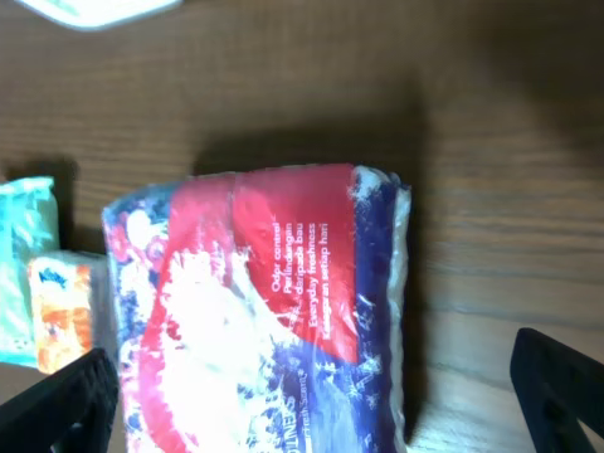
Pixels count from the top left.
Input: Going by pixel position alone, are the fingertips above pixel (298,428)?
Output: yes
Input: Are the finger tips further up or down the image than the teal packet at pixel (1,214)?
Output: down
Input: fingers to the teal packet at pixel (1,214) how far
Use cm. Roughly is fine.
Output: 23
